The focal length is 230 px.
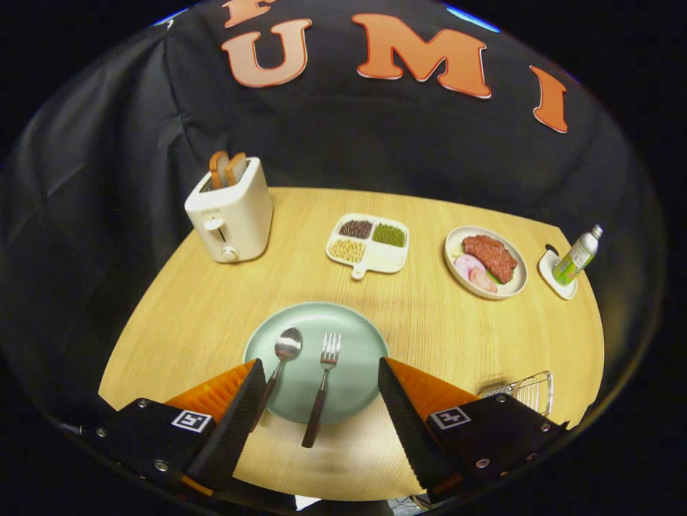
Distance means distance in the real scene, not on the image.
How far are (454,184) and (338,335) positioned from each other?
0.62 meters

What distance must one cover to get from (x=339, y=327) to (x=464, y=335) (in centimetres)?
21.7

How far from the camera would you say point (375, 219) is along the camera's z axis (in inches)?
21.97

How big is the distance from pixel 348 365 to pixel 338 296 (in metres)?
0.15

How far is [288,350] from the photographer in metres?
0.32

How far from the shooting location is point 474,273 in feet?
1.38

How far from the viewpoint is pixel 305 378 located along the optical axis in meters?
0.29

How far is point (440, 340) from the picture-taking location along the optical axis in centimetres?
34.2

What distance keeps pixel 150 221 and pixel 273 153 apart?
565 mm

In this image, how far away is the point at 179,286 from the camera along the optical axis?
41.4 cm

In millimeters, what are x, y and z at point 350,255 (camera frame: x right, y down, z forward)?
(14, -6, 468)

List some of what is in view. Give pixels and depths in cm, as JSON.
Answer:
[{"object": "toaster", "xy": [230, 211], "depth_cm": 36.2}, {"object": "spoon", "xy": [285, 352], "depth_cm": 31.5}, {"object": "divided dish", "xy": [368, 244], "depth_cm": 49.1}, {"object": "fork", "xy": [323, 383], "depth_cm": 28.6}, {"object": "round wooden table", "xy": [258, 315], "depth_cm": 37.9}, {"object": "pale green plate", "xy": [351, 337], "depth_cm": 34.2}]

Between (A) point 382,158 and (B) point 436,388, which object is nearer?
(B) point 436,388

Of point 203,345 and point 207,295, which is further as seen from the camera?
point 207,295

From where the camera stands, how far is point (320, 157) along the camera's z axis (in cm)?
68.8

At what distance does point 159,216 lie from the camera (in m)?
0.69

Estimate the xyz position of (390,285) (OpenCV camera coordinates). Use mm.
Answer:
(88, 58, 429)

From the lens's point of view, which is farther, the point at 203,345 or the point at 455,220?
the point at 455,220
